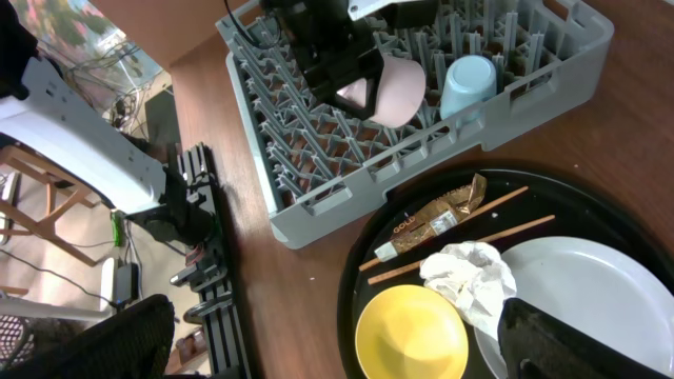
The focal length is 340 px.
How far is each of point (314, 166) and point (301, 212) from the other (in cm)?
13.9

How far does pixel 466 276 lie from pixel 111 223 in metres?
2.053

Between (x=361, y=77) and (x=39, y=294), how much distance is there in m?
2.362

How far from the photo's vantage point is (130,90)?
238.1 centimetres

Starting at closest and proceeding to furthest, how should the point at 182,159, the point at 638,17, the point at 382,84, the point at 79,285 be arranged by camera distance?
1. the point at 382,84
2. the point at 638,17
3. the point at 182,159
4. the point at 79,285

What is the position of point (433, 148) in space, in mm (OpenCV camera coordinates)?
(129, -51, 443)

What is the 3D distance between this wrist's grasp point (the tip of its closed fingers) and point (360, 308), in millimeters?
373

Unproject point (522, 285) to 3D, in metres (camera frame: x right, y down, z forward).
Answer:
(0.216, 0.111, 0.388)

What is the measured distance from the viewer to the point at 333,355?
17.23 inches

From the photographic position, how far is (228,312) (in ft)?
1.613

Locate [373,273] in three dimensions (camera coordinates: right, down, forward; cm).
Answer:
(5.3, 11.3, 45.8)

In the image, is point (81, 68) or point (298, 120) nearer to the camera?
point (298, 120)

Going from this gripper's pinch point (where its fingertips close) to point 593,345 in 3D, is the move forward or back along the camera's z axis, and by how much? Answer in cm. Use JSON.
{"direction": "back", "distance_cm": 2.9}

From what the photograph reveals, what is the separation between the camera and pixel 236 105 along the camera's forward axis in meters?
0.714

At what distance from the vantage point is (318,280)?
0.487m

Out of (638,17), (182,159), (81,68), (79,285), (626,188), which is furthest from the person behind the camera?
(81,68)

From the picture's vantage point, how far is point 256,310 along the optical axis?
1.648 ft

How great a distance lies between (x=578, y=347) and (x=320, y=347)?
426 millimetres

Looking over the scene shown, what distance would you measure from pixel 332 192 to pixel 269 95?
12.06 inches

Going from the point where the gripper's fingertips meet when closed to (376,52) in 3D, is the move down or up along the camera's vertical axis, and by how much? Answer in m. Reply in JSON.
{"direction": "up", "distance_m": 0.149}

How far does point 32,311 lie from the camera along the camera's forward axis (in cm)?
138.5

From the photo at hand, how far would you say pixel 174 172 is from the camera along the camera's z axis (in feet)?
1.573

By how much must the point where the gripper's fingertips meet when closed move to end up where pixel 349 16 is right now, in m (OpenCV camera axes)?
(0.013, -0.180, 0.191)

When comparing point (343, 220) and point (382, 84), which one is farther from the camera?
point (343, 220)

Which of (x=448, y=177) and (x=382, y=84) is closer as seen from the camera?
(x=382, y=84)

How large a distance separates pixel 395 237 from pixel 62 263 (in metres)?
2.189

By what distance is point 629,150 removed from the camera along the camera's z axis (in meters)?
0.416
